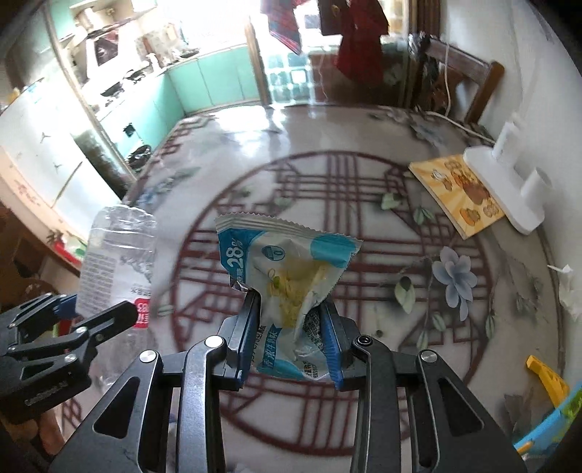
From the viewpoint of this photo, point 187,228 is 31.8 cm away.
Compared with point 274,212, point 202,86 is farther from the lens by 171.1 cm.
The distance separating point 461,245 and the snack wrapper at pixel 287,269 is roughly 26.5 cm.
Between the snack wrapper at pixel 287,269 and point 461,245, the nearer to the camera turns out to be the snack wrapper at pixel 287,269.
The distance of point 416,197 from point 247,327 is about 30.5 cm.
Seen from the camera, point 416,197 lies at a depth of 28.8 cm.
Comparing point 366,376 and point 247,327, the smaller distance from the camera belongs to point 366,376.
